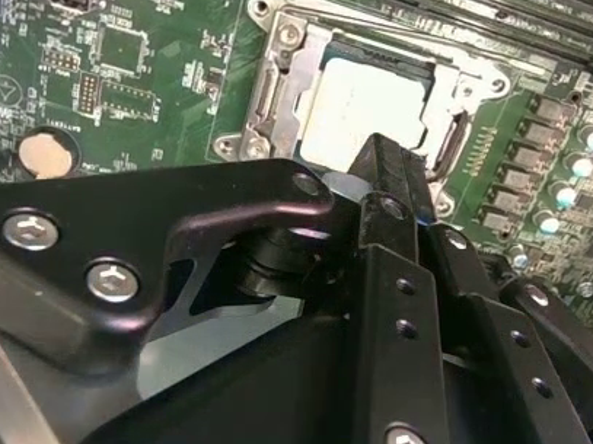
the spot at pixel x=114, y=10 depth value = 210 millimetres
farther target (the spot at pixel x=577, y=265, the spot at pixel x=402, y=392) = the spot at pixel x=577, y=265
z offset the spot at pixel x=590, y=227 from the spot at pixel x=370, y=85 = 36 millimetres
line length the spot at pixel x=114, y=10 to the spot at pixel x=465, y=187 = 153 millimetres
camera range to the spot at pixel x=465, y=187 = 239 millimetres
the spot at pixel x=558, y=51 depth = 207 millimetres
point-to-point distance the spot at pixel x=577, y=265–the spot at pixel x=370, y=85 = 133 millimetres
